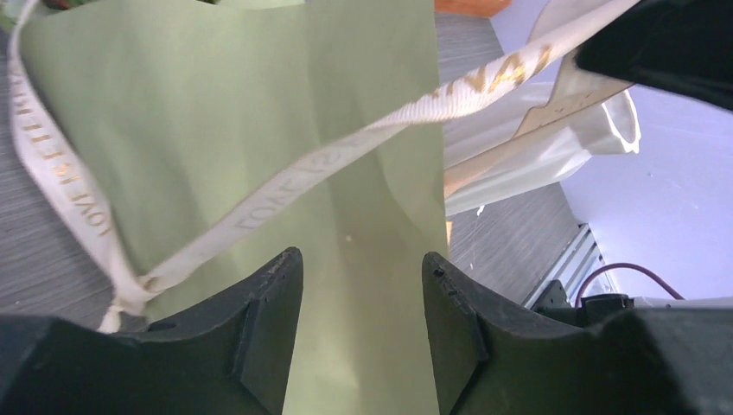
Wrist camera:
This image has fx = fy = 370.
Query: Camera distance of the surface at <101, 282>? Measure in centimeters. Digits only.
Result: 24.6
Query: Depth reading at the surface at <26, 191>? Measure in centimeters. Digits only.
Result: 23.3
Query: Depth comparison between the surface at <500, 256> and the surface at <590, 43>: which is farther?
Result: surface at <500, 256>
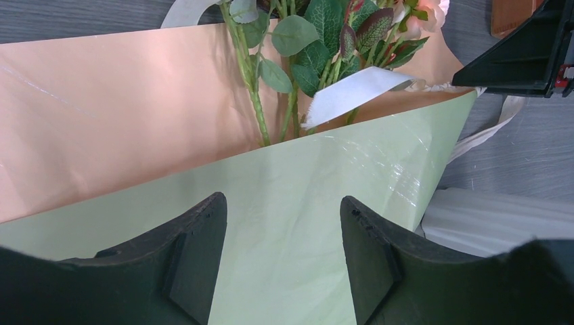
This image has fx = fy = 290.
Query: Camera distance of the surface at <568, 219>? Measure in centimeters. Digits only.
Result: 24.4
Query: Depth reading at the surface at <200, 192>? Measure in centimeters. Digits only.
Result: 20.6
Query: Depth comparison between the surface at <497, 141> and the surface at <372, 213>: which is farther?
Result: surface at <497, 141>
